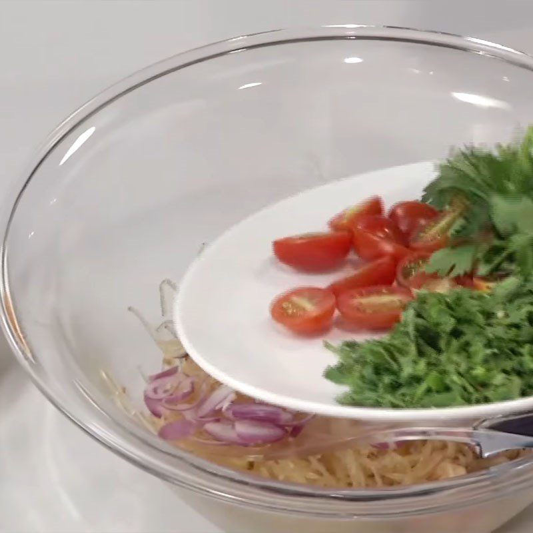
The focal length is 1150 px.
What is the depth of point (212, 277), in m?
0.47
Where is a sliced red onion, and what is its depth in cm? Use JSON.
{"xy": [258, 413], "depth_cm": 40.9}
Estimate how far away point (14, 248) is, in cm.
44.3
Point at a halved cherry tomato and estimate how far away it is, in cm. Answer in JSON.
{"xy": [314, 250], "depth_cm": 47.1}
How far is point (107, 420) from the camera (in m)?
0.37
